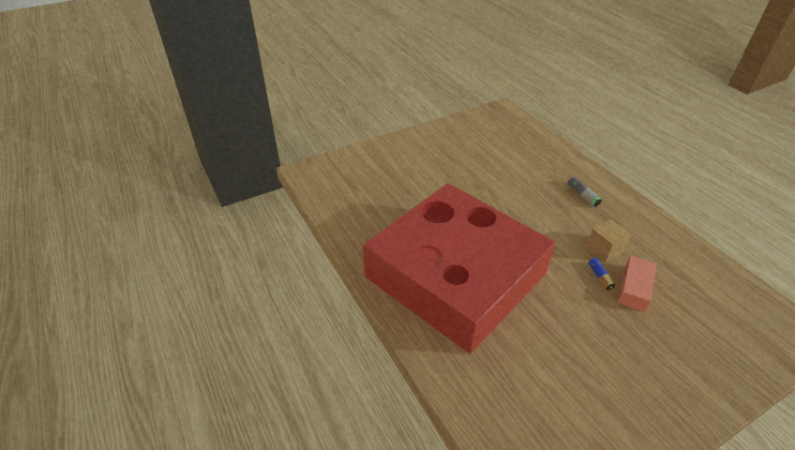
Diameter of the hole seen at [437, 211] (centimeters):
4.8
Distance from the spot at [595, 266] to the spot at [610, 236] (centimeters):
5.0
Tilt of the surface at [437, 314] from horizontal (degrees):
90
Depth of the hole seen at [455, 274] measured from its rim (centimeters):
1.9
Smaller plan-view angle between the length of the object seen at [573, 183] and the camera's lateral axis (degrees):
64
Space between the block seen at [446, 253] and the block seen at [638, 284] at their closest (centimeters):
10.2
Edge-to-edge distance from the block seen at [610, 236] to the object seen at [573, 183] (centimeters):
6.7
